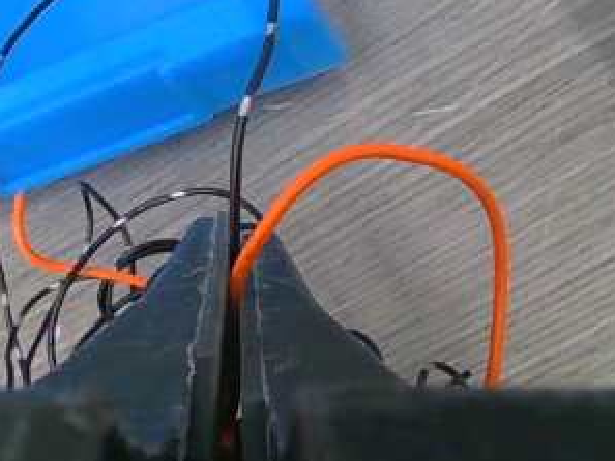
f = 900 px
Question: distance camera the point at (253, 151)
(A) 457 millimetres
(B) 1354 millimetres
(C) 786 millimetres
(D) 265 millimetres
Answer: (D)

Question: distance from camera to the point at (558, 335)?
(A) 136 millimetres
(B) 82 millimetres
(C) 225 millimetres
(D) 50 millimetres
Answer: (C)

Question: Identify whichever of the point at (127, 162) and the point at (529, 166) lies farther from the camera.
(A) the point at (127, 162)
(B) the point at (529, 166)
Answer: (A)

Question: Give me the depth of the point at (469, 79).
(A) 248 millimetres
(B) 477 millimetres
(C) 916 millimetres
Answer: (A)

